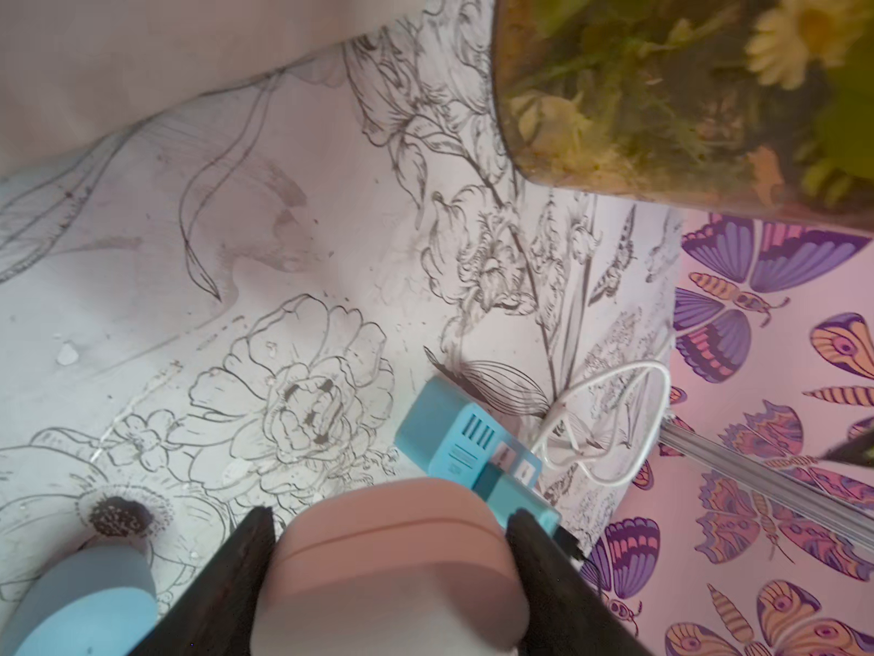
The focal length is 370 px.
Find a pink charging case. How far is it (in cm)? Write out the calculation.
Pixel: (391, 575)
Edges: (269, 567), (514, 565)
Apparent size = √((514 - 269)² + (567 - 565)²) = 245 px
Actual size ≈ 5.0 cm
Depth = focal length × actual size / apparent size = 370 × 5.0 / 245 = 7.6 cm
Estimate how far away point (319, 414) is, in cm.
18.5
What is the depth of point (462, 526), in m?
0.075
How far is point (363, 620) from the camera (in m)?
0.071
